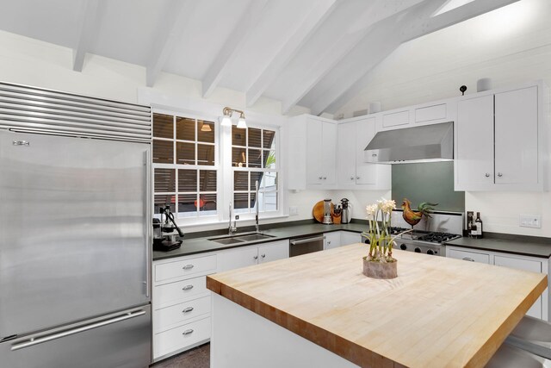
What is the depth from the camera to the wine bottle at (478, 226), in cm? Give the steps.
Opposite edges: (477, 212), (479, 237)
Physical size parallel to the image plane ≈ 28.3 cm
Size in pixels = sqrt((479 - 477)^2 + (237 - 212)^2) = 25 px
Focal length ≈ 320 px
Distance = focal length * physical size / size in pixels = 320 * 28.3 / 25 = 362.2 cm
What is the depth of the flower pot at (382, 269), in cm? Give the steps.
Opposite edges: (362, 268), (397, 269)
Physical size parallel to the image plane ≈ 19.5 cm
Size in pixels = sqrt((397 - 362)^2 + (269 - 268)^2) = 35 px
Distance = focal length * physical size / size in pixels = 320 * 19.5 / 35 = 178.3 cm
